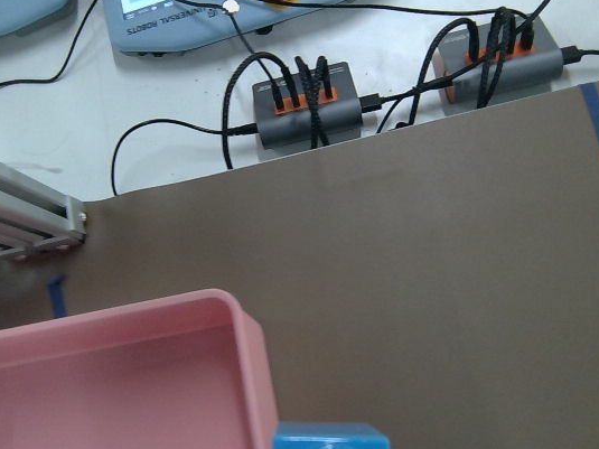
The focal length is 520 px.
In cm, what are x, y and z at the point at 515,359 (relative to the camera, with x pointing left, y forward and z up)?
(-13.7, 33.0, -8.6)

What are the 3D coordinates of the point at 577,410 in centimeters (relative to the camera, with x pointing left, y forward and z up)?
(-17.0, 31.9, -11.4)

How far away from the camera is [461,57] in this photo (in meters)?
0.465

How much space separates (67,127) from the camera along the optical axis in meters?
0.528

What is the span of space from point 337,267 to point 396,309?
0.159 feet

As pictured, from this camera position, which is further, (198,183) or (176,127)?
(176,127)

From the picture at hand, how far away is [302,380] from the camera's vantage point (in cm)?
34.1

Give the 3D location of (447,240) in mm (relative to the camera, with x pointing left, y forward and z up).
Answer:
(-99, 352, -11)

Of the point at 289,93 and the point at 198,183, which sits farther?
the point at 289,93

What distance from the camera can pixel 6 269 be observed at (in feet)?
1.249

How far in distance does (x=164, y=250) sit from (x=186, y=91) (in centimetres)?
21.2

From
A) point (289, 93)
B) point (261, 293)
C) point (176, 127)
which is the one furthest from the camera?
point (176, 127)

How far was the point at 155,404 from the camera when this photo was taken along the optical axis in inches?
13.66

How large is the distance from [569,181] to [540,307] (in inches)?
3.43

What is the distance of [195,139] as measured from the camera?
50.2cm

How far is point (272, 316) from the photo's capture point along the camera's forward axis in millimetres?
352

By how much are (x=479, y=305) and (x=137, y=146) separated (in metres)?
0.352

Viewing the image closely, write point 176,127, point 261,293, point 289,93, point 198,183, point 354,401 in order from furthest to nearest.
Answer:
point 176,127 → point 289,93 → point 198,183 → point 261,293 → point 354,401

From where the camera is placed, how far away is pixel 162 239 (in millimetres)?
373

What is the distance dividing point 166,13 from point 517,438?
46.6cm

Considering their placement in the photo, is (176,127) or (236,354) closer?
(236,354)

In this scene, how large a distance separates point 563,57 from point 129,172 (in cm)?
40.8

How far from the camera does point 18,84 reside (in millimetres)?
546
